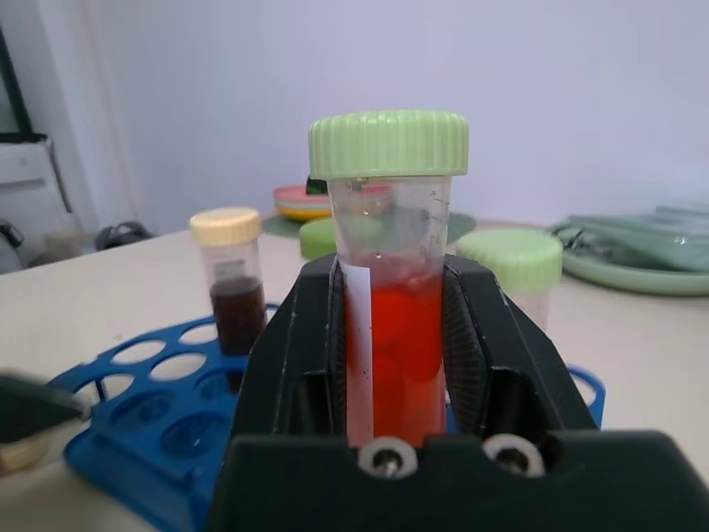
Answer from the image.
depth of the red-filled test tube at pixel (390, 277)
A) 12.2 cm
B) 8.5 cm

B)

How far into the scene is the surface at (250, 358), counting from the camera?
A) 6.7 cm
B) 13.6 cm

A)

The red-filled test tube at pixel (390, 277) is how far from the surface at (670, 508)?
A) 2.6 cm
B) 1.3 cm
C) 5.2 cm

C)

the depth at the surface at (556, 354)?
A) 10.0 cm
B) 4.5 cm
C) 14.9 cm
D) 6.7 cm

D)

Camera-to-surface at (522, 324) range?
A) 1.6 cm
B) 4.3 cm
C) 7.1 cm
D) 2.6 cm

C)

What is the range offset of the surface at (112, 493) behind the surface at (670, 508)?
A) 12.3 cm
B) 20.8 cm

A)

How far into the scene is the surface at (414, 279), counting from the camera?
A) 3.9 cm
B) 5.8 cm
C) 8.6 cm

C)

